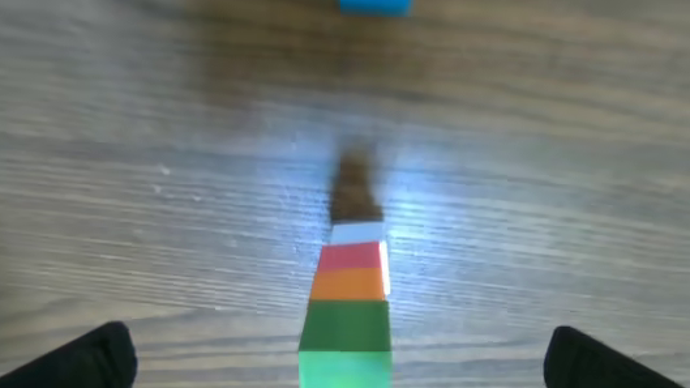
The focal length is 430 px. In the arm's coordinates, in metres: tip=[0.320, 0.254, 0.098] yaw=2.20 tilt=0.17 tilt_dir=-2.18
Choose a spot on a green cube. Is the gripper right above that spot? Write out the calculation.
Green cube: at (345, 378)
Spot straight below the gripper: (356, 198)
Gap right in the image ≈ 0.000 m
Gap up in the image ≈ -0.025 m
Image right, in the arm's axes = (cos(yaw), sin(yaw)) = (cos(2.20), sin(2.20)) = (-0.589, 0.808)
Image up, in the arm's axes = (-sin(yaw), cos(yaw)) = (-0.808, -0.589)
Move = gap right × image right + gap up × image up = 0.000 × (-0.589, 0.808) + (-0.025) × (-0.808, -0.589) = (0.020, 0.015) m
New position = tip + move = (0.320, 0.254) + (0.020, 0.015) = (0.340, 0.269) m
Length of the move = √(0.020² + 0.015²) = 0.025 m
Lined up (within 0.02 m)? 0.025 ≥ 0.02, so no
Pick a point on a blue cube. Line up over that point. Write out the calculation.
Blue cube: at (380, 1)
Spot straight below the gripper: (356, 198)
Gap right in the image ≈ 0.006 m
Gap up in the image ≈ 0.085 m
Image right, in the arm's axes = (cos(yaw), sin(yaw)) = (cos(2.20), sin(2.20)) = (-0.589, 0.808)
Image up, in the arm's axes = (-sin(yaw), cos(yaw)) = (-0.808, -0.589)
Move = gap right × image right + gap up × image up = 0.006 × (-0.589, 0.808) + 0.085 × (-0.808, -0.589) = (-0.072, -0.045) m
New position = tip + move = (0.320, 0.254) + (-0.072, -0.045) = (0.248, 0.209) m
Length of the move = √((-0.072)² + (-0.045)²) = 0.085 m
Lined up before the move (within 0.02 m)? 0.085 ≥ 0.02, so no
